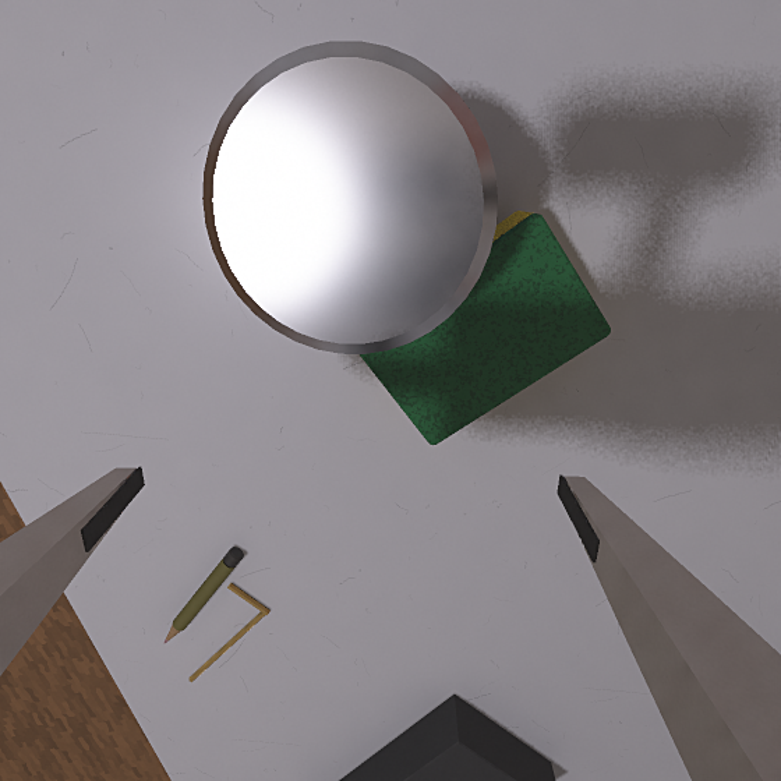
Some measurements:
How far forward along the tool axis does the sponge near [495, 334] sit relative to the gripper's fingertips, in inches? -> Close to 4 in.
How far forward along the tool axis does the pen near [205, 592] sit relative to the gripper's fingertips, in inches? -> Close to 5 in.
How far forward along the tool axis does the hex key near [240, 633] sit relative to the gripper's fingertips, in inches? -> Close to 5 in.
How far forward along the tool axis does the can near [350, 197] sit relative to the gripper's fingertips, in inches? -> Close to 1 in.
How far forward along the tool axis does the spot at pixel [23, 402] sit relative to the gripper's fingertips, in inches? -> Close to 5 in.
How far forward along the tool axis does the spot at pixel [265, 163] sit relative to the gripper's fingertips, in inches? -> Close to 1 in.
